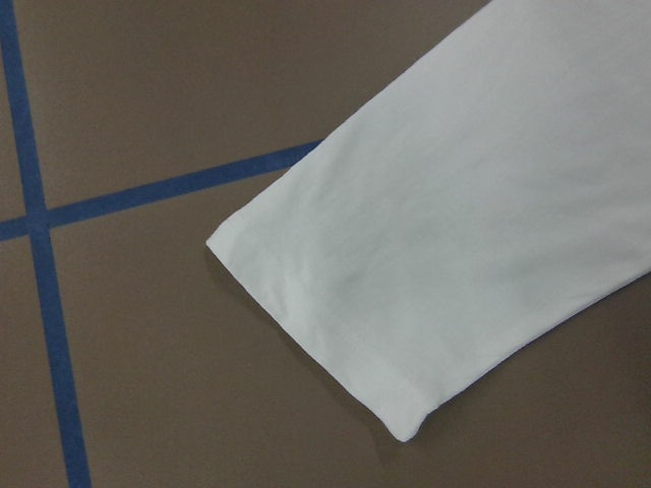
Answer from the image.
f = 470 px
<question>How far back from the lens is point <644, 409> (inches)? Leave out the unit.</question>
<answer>8.3</answer>
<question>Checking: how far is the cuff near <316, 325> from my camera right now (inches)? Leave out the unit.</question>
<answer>8.6</answer>
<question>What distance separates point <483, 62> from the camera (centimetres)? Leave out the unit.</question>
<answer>24.1</answer>
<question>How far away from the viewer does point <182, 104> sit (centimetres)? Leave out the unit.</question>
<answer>23.9</answer>
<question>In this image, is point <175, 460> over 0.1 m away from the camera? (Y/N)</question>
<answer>Y.</answer>
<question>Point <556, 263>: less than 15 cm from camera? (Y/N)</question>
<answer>N.</answer>
